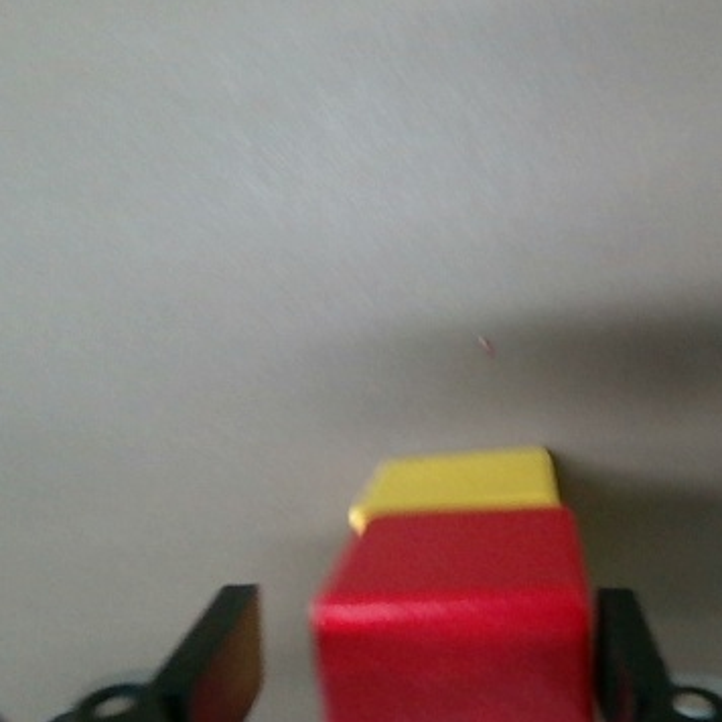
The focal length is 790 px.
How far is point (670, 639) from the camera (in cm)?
22.9
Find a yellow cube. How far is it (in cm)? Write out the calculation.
Pixel: (508, 477)
Edge pixels: (362, 498), (551, 472)
Span in pixels = sqrt((551 - 362)^2 + (498 - 472)^2) = 191 px
Physical span: about 4.9 cm
Depth = focal length * physical span / span in pixels = 790 * 4.9 / 191 = 20.3 cm
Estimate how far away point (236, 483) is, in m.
0.230
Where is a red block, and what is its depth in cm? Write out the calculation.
Pixel: (451, 615)
Edge pixels: (318, 662), (592, 654)
Span in pixels = sqrt((592 - 318)^2 + (662 - 654)^2) = 274 px
Physical span: about 4.9 cm
Depth = focal length * physical span / span in pixels = 790 * 4.9 / 274 = 14.1 cm
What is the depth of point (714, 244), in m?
0.214
